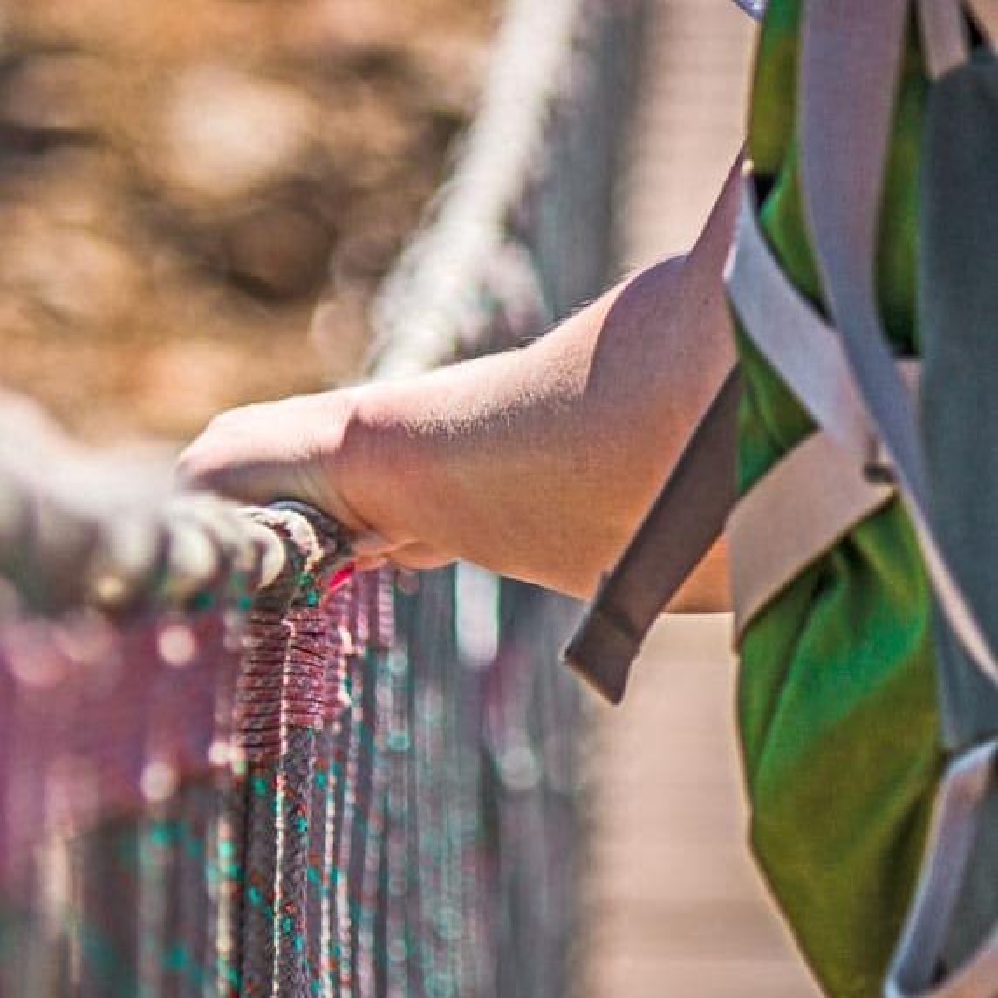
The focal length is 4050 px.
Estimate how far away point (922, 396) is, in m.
1.78
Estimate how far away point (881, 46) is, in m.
1.83
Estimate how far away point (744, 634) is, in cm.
184.6
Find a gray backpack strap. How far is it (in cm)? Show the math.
Position in the image: (662, 550)
Edges: (592, 683), (738, 379)
Apparent size = √((738 − 592)² + (683 − 379)²) = 337 px
Real size ≈ 16.0 cm
Distance = focal length × real size / apparent size = 4050 × 16.0 / 337 = 192.3 cm
